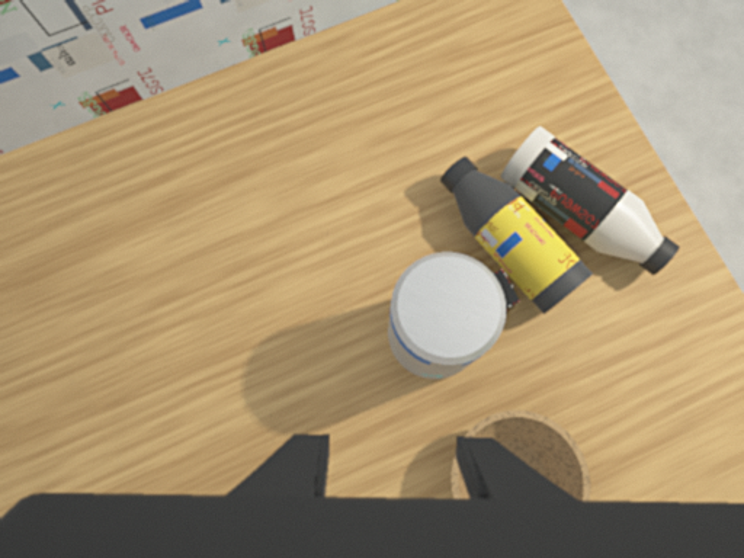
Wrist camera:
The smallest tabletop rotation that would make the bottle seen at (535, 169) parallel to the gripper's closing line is 40°.
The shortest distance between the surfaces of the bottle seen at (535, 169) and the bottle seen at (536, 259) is 0.5 centimeters.
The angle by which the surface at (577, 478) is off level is 71°.
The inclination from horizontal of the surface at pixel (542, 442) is 59°.
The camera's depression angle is 76°.
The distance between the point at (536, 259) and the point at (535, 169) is 7.4 centimeters.
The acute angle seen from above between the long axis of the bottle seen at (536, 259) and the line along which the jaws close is 50°.
